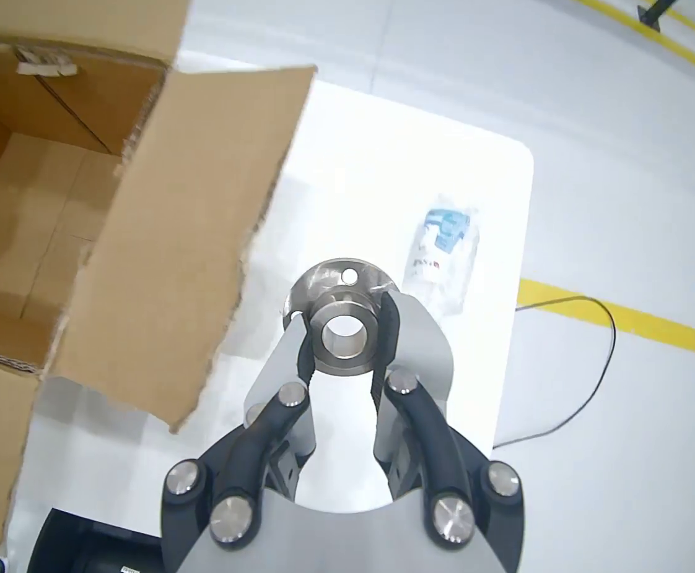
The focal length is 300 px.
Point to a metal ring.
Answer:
(324,280)

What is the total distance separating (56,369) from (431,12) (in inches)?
69.88

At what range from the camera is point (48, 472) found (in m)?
0.305

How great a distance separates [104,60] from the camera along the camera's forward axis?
0.223 metres

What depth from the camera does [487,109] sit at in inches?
47.39

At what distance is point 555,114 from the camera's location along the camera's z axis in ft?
4.083

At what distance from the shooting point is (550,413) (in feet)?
3.078

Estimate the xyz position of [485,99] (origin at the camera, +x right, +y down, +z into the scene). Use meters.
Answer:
(0.566, -0.766, 1.216)

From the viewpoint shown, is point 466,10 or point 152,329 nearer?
point 152,329

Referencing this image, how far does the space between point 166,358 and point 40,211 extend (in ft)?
1.116

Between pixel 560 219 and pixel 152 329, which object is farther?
pixel 560 219

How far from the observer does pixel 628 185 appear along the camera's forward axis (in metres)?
1.202

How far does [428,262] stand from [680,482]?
4.919 ft

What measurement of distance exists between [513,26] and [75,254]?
1.881 m

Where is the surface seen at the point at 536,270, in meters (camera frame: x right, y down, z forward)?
(0.685, -0.050, 1.058)

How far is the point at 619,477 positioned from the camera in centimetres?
91.5

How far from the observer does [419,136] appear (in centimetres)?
42.3

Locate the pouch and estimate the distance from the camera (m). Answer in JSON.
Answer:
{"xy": [441, 254], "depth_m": 0.330}
